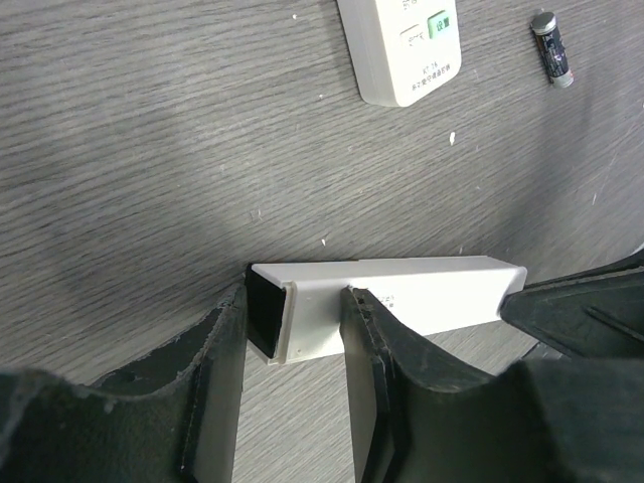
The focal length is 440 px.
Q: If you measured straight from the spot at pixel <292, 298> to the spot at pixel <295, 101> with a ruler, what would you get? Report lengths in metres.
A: Estimated: 0.06 m.
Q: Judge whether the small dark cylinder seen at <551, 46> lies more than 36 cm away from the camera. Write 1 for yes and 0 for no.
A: 0
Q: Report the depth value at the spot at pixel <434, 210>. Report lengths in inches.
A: Approximately 8 in.
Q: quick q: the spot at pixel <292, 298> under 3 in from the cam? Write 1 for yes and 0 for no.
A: 0
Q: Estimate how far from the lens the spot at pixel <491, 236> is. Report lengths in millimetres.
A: Estimated at 248 mm.
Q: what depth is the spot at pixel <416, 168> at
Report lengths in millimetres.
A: The depth is 190 mm.
